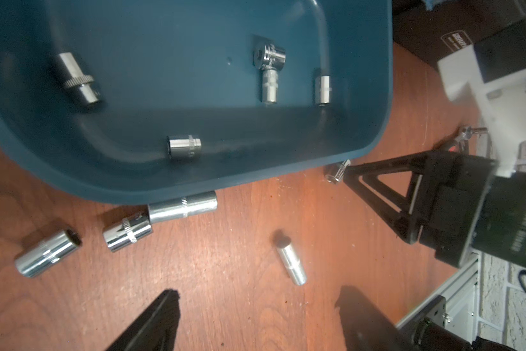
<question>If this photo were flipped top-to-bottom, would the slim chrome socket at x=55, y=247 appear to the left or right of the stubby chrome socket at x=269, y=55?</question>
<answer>Left.</answer>
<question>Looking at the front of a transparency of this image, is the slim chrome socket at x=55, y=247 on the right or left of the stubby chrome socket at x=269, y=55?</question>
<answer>Left.</answer>
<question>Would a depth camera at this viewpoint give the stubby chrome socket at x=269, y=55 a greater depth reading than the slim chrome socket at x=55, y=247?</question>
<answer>Yes.</answer>
